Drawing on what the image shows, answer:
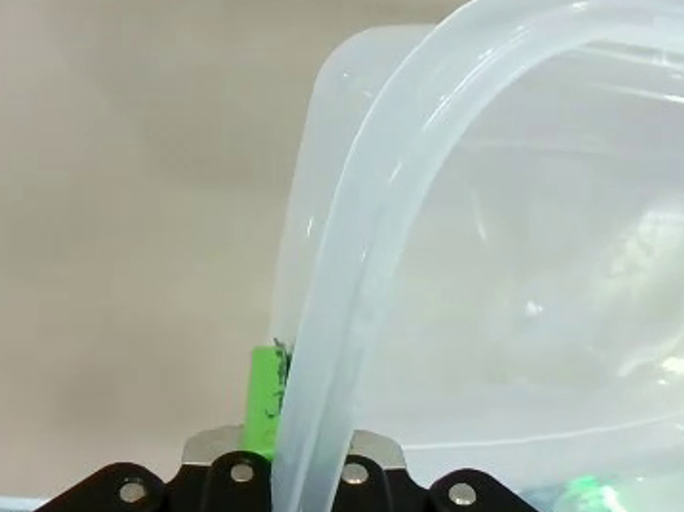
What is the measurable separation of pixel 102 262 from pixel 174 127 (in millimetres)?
71

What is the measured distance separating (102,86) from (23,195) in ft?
0.197

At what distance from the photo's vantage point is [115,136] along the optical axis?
0.285 meters

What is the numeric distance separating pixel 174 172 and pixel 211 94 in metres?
0.039

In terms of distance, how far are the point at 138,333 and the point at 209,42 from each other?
14.1 centimetres

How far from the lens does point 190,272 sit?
0.319m

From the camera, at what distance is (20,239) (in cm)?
28.7

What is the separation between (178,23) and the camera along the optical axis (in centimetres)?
27.6

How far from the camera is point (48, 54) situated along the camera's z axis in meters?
0.263

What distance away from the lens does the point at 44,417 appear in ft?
1.062

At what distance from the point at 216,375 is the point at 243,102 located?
0.454 feet

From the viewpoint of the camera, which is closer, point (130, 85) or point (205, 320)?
point (130, 85)

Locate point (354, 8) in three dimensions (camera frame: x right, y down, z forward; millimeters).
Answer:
(7, -110, 297)

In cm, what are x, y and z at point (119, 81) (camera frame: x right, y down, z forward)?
(-9.3, -7.4, 27.7)

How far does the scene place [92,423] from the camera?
13.11 inches

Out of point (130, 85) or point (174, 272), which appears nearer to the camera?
point (130, 85)

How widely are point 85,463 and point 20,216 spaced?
0.141m

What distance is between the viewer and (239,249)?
0.323 metres

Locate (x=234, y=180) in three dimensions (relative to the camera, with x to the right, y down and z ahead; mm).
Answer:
(-48, -34, 309)

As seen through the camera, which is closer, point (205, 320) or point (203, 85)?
point (203, 85)

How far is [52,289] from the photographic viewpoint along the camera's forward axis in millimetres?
301
